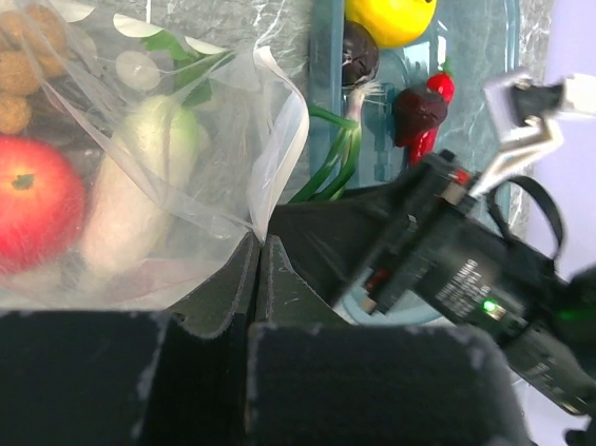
If the red apple were pushed farther away from the gripper in the camera view, which side of the gripper would it end up on, left or right?
(a) left (b) right
Answer:
a
To push the red apple out of the shot without it ever being centred, should the camera turn left or right?
(a) left (b) right
Answer:
b
